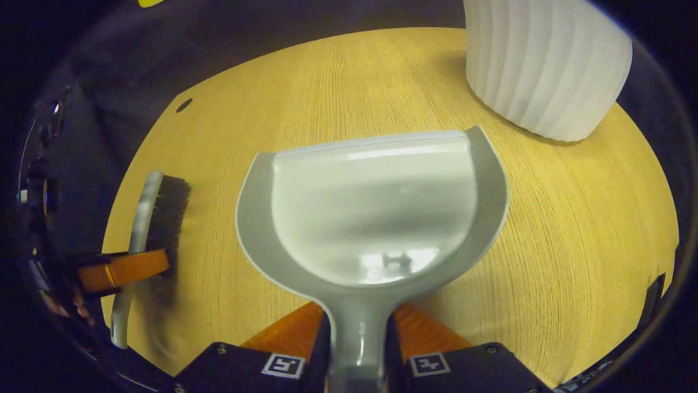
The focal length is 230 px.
The point at (323, 68) is how far from the camera?
Answer: 12.8 inches.
Tell me the distance between the dustpan at (376, 210) and the point at (320, 251). Write 'NOT_FOUND' for anything that's not in the picture.
Answer: 2.1 inches.
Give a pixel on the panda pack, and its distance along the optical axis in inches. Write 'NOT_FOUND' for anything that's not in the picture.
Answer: NOT_FOUND
